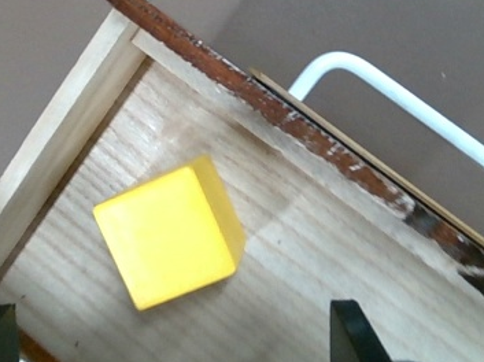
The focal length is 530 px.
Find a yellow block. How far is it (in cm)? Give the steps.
Position in the image: (173, 233)
Edges: (150, 181), (198, 287)
Apparent span = sqrt((198 - 150)^2 + (287 - 181)^2) = 116 px
Real span: about 4.8 cm
Depth = focal length * real span / apparent span = 530 * 4.8 / 116 = 21.9 cm
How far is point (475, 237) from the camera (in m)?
0.208
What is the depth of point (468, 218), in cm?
35.6
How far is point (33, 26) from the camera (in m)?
0.402
